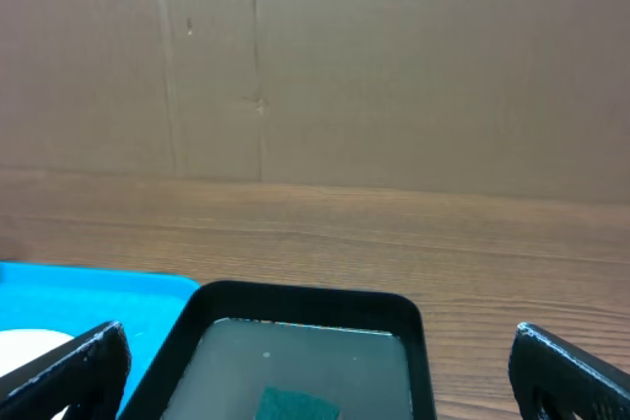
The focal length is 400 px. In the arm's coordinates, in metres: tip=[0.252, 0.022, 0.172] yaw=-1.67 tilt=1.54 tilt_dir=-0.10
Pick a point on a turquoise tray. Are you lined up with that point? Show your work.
Turquoise tray: at (63, 299)
Going straight down, the gripper lands: below the image
Offset right in the image ≈ -0.247 m
Offset up in the image ≈ 0.228 m
Image right, in the arm's axes = (cos(yaw), sin(yaw)) = (cos(-1.67), sin(-1.67)) = (-0.099, -0.995)
Image up, in the arm's axes = (-sin(yaw), cos(yaw)) = (0.995, -0.099)
Move = offset right · image right + offset up · image up = -0.247 · (-0.099, -0.995) + 0.228 · (0.995, -0.099) = (0.251, 0.223) m
Target = tip + move = (0.252, 0.022) + (0.251, 0.223) = (0.503, 0.245) m
Distance to move = √(0.251² + 0.223²) = 0.336 m
Lined up (within 0.02 m)? 0.336 ≥ 0.02, so no
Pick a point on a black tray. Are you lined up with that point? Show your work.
Black tray: at (357, 310)
Going straight down, the gripper lands: below the image
Offset right in the image ≈ 0.034 m
Offset up in the image ≈ 0.192 m
Image right, in the arm's axes = (cos(yaw), sin(yaw)) = (cos(-1.67), sin(-1.67)) = (-0.099, -0.995)
Image up, in the arm's axes = (-sin(yaw), cos(yaw)) = (0.995, -0.099)
Move = offset right · image right + offset up · image up = 0.034 · (-0.099, -0.995) + 0.192 · (0.995, -0.099) = (0.188, -0.053) m
Target = tip + move = (0.252, 0.022) + (0.188, -0.053) = (0.440, -0.031) m
Distance to move = √(0.188² + (-0.053)²) = 0.195 m
Lined up (within 0.02 m)? 0.195 ≥ 0.02, so no
